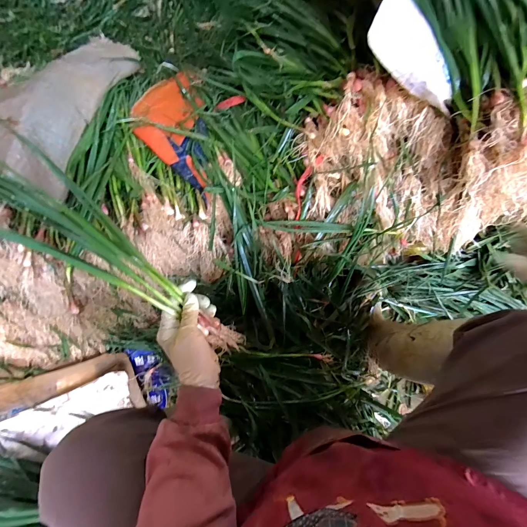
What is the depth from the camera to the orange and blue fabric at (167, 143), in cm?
62.2
